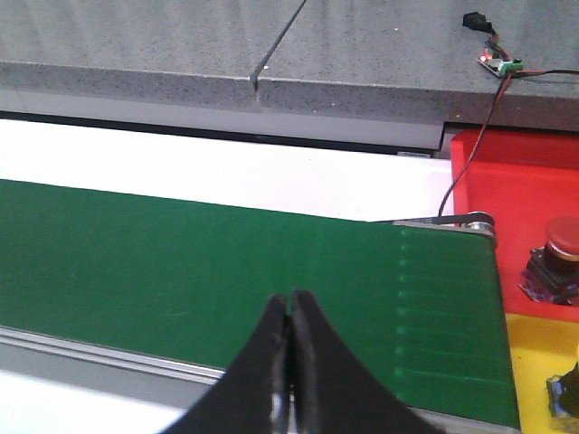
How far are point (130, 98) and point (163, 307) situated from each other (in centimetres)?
35.8

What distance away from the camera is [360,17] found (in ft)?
2.126

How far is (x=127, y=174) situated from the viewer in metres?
0.556

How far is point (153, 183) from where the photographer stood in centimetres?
54.0

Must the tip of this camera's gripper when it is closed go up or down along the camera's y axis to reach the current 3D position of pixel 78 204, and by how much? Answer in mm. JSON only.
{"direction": "up", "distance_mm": 34}

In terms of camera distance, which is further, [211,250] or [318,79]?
[318,79]

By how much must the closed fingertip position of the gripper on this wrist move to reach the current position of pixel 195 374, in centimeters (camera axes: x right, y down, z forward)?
(-6.2, 7.6, 17.2)

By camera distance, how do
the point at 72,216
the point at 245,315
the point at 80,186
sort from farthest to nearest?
the point at 80,186
the point at 72,216
the point at 245,315

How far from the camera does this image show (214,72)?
53.4cm

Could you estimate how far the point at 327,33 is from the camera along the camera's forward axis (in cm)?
61.1

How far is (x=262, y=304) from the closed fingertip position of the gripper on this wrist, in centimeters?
20.3

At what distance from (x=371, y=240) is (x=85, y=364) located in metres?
0.228

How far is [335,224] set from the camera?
1.206ft

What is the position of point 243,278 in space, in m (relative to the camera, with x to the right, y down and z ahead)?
(-0.032, 0.053, 0.333)

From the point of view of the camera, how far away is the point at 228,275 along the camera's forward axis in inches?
13.23

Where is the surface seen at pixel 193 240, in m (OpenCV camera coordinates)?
(-0.077, 0.028, 0.364)

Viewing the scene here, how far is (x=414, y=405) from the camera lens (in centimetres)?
25.7

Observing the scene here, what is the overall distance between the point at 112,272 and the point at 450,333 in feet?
0.814

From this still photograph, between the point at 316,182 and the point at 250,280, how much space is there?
0.720 feet

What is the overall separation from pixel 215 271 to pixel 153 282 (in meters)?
0.047

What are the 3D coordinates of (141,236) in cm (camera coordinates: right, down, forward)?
(-12.1, 2.5, 37.3)

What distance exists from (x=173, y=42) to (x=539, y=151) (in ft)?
1.574

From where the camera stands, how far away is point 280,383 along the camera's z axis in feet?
0.251

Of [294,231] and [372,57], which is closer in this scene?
[294,231]

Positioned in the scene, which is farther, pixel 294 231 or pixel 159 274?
pixel 294 231

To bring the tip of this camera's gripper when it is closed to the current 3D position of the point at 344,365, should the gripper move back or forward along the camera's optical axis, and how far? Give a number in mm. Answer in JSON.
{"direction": "back", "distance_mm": 37}

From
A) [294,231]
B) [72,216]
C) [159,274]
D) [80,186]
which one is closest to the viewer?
[159,274]
